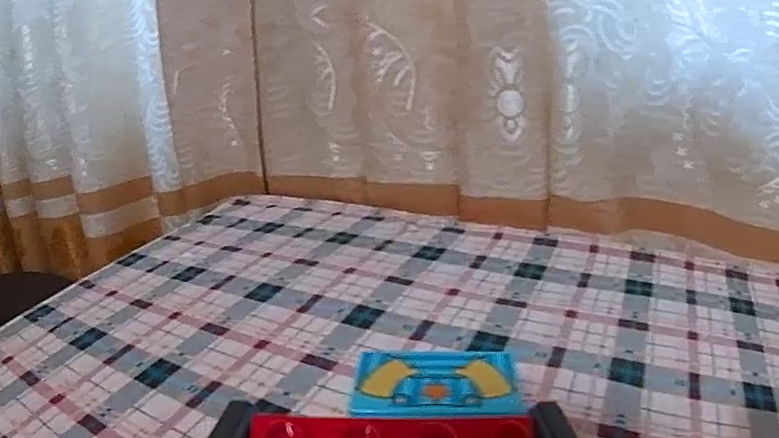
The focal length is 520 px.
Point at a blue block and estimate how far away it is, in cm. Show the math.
Position in the image: (395, 382)
Edges: (355, 384), (517, 384)
Size in the image = 517 - 355 = 162 px
Physical size ≈ 6.1 cm
Distance = focal length · physical size / size in the image = 520 · 6.1 / 162 = 19.6 cm
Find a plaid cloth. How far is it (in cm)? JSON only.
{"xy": [694, 371], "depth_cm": 26.2}
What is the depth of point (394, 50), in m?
0.44
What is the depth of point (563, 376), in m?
0.27
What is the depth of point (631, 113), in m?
0.38
